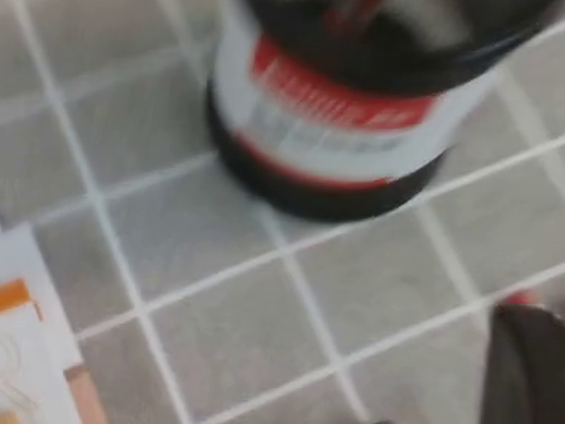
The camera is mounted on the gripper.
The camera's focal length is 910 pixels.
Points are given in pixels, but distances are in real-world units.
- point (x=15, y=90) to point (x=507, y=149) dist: 16.5 centimeters
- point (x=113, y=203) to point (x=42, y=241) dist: 2.5 centimeters
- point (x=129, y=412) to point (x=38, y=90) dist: 11.0 centimeters
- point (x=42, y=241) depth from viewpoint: 28.1 centimeters
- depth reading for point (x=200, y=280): 28.2 centimeters
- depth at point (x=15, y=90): 29.8 centimeters
